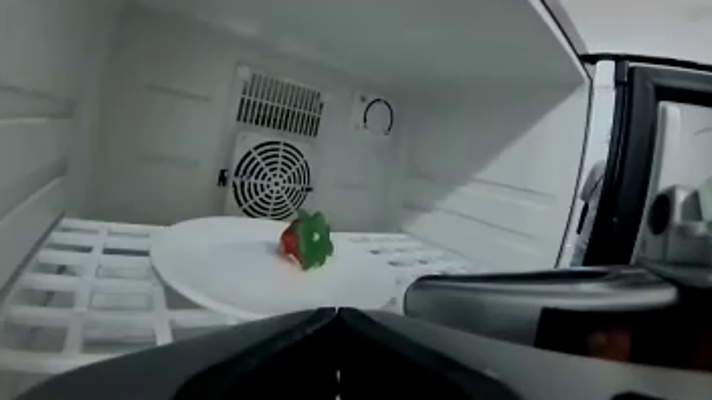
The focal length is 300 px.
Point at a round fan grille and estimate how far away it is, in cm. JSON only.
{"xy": [272, 172], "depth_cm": 28.4}
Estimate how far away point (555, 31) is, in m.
0.166
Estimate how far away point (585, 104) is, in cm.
22.4
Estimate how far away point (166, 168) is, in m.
0.241
